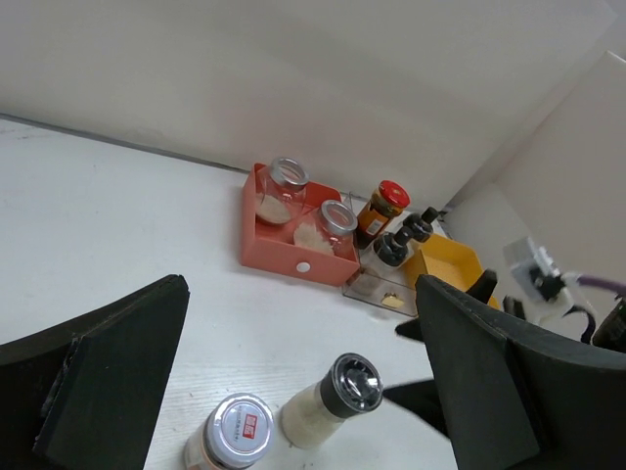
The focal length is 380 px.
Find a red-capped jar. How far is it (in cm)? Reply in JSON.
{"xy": [389, 200], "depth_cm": 67.8}
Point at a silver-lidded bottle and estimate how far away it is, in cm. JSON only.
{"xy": [348, 392], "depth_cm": 37.6}
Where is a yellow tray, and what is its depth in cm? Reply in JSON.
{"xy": [444, 258], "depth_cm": 89.2}
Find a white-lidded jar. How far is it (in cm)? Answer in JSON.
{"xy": [233, 438], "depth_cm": 33.2}
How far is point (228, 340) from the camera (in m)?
0.496
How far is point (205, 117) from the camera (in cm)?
66.3
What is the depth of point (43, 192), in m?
0.502
